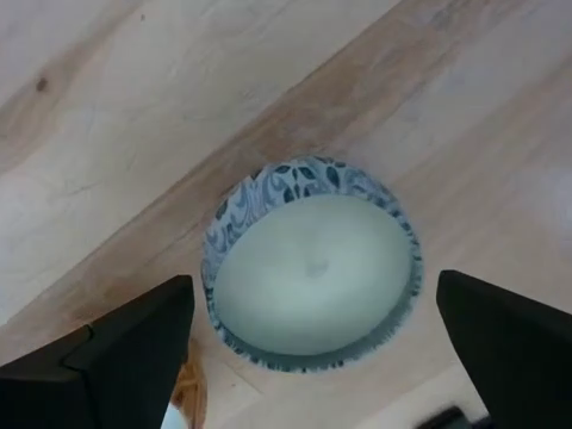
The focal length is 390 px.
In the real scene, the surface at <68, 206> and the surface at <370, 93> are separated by 4.1 in, point to point.
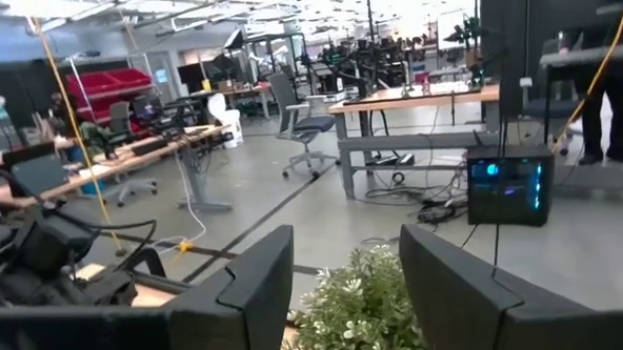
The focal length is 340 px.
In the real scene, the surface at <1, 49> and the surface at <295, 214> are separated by 158.4 in, point to point.
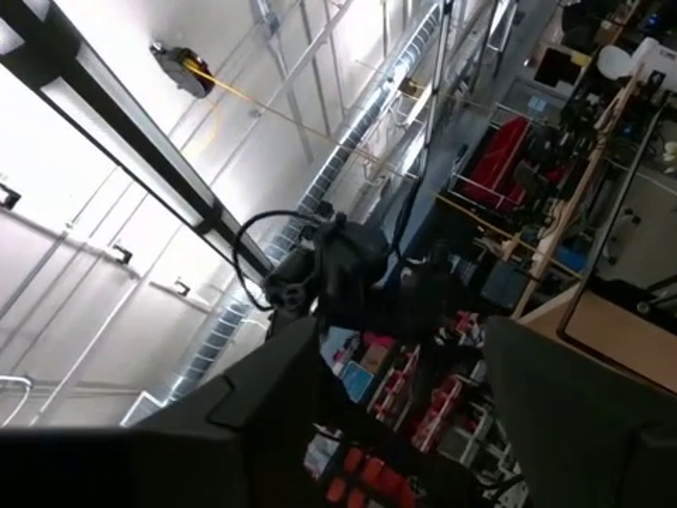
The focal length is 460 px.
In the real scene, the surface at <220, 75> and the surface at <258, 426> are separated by 127.2 in, point to point.
